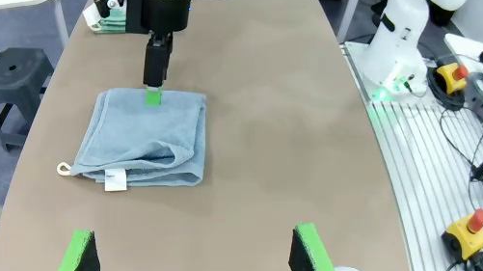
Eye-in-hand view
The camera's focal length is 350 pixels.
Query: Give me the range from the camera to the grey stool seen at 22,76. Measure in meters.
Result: 1.296 meters
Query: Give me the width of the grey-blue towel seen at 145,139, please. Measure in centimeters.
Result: 19.4 centimeters
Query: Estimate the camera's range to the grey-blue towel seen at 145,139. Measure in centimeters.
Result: 54.6 centimeters
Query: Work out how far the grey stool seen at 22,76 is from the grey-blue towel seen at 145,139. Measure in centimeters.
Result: 100.6 centimeters
